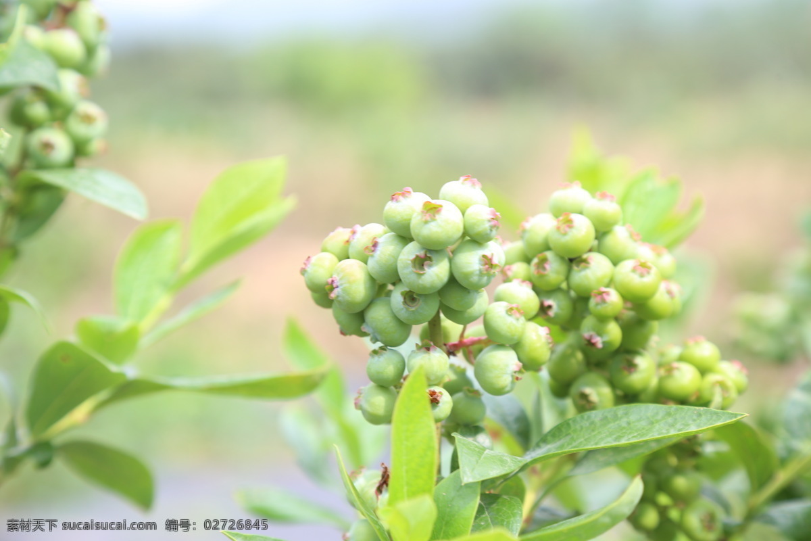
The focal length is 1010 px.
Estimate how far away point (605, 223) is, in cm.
24.8
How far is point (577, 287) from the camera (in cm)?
24.5
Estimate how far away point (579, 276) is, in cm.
24.4
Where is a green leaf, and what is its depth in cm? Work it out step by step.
Position in the image: (413, 442)
Edge pixels: (409, 499), (418, 369)
Size in the image = √((418 − 409)² + (499 − 369)²) = 130 px
Real size ≈ 2.7 cm
Distance from the camera = focal length × real size ÷ size in the image = 1010 × 2.7 ÷ 130 = 21.0 cm
